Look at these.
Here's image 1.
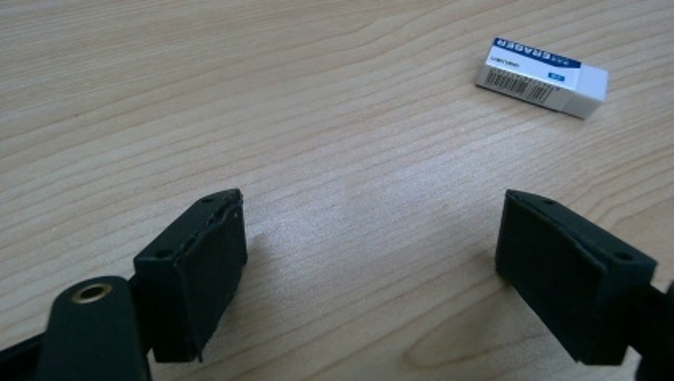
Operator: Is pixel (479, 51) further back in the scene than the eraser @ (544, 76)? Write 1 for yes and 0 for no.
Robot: 1
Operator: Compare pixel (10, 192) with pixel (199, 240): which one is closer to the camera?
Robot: pixel (199, 240)
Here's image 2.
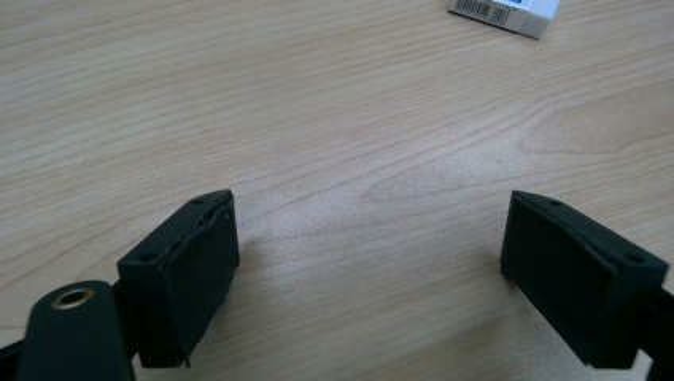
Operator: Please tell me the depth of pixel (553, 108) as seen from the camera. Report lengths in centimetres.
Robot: 13.2 centimeters
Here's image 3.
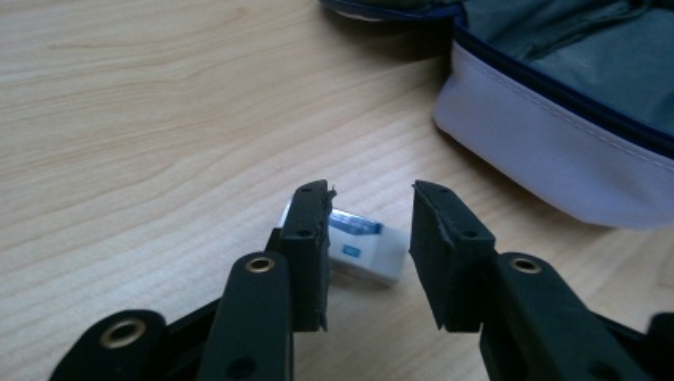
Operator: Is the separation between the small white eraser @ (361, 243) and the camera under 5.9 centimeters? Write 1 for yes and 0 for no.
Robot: 0
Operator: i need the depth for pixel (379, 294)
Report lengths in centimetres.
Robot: 11.6 centimeters
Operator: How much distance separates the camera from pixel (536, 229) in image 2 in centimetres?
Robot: 7.7 centimeters
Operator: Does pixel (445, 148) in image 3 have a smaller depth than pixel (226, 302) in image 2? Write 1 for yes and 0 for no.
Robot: 0
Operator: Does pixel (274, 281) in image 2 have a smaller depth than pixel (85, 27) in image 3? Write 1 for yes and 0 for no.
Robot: 1
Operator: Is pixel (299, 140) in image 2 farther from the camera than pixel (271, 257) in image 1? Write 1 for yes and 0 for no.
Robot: 1
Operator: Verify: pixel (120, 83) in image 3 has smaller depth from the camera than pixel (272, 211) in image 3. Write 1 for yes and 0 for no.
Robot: 0
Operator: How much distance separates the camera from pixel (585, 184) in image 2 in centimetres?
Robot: 11.6 centimeters
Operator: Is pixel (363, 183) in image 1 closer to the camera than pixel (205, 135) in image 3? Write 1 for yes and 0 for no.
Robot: 1
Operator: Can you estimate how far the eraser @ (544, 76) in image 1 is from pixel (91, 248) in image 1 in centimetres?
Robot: 16.4 centimeters
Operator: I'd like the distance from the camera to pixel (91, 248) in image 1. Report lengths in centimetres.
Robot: 10.6 centimeters
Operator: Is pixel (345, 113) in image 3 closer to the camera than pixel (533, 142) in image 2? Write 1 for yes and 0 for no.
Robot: 0
